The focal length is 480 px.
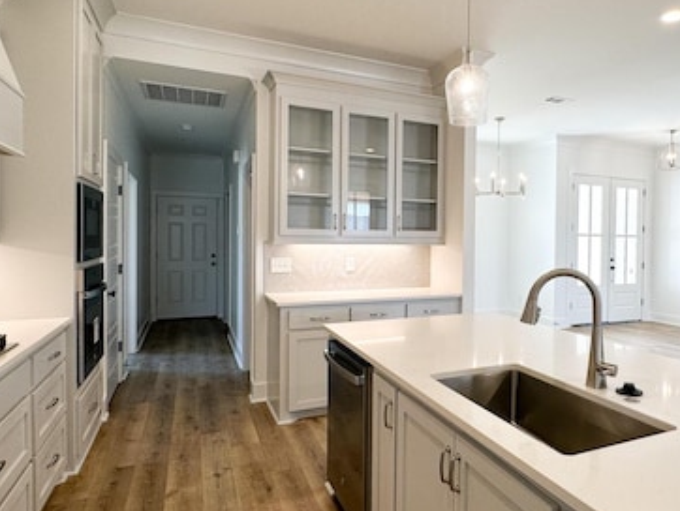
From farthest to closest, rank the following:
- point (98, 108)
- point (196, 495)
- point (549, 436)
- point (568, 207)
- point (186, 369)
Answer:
1. point (568, 207)
2. point (186, 369)
3. point (98, 108)
4. point (196, 495)
5. point (549, 436)

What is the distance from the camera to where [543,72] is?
3.97m

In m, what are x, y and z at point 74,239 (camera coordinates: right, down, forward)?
(-1.36, -0.09, 2.87)

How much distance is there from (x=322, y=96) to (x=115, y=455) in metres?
2.76

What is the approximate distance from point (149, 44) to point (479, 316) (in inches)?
117

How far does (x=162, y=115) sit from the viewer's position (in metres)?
5.39

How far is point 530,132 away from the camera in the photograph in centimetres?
626

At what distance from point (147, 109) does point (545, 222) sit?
5173 millimetres

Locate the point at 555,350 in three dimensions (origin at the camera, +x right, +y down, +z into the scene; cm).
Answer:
(89, 39, 182)

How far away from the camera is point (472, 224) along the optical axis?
390cm

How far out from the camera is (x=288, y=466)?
2.91 m

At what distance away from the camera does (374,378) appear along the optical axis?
188 centimetres

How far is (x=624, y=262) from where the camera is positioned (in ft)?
22.2

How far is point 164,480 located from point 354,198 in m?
2.26

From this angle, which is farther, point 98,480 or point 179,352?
point 179,352

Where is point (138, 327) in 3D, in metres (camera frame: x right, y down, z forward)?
(-2.36, 0.88, 6.46)

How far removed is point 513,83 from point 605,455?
4.14 m

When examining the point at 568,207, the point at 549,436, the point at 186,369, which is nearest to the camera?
the point at 549,436

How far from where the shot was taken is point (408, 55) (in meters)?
3.80

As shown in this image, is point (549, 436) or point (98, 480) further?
point (98, 480)

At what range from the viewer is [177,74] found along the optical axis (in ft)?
12.8

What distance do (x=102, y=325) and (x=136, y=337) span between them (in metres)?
2.78

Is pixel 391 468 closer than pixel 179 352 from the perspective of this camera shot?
Yes
